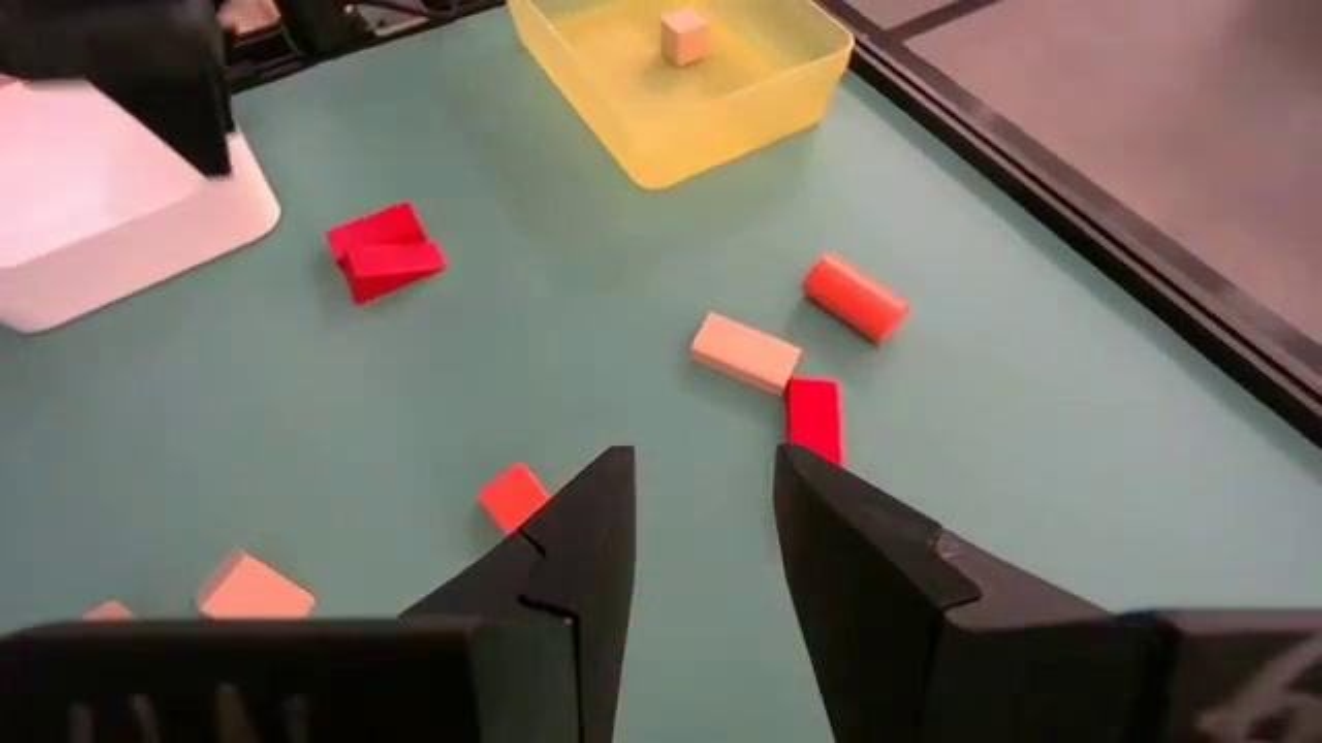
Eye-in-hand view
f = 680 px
Operator: the orange cylinder near 841,289 how wide
Options: 3 centimetres | 2 centimetres | 1 centimetre
Robot: 3 centimetres
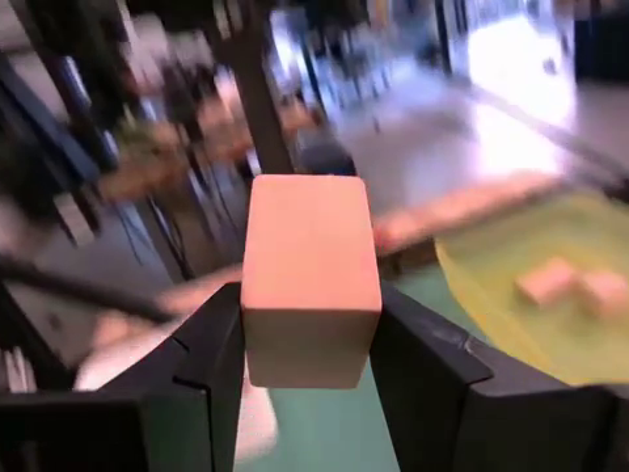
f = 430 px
Operator: the tan wooden block near 309,270 how wide
Measure in centimeters.
Robot: 3 centimetres
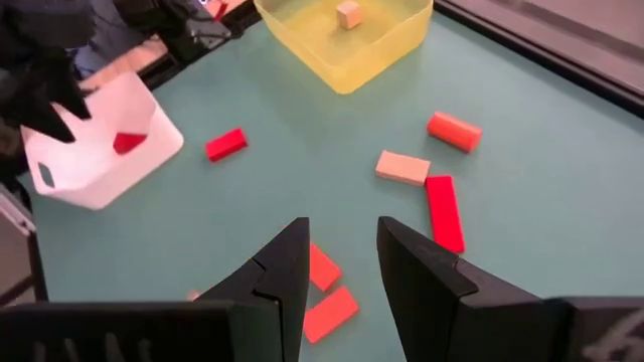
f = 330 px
Operator: the orange bar near 457,132 how wide
Options: 3 centimetres | 5 centimetres
Robot: 3 centimetres
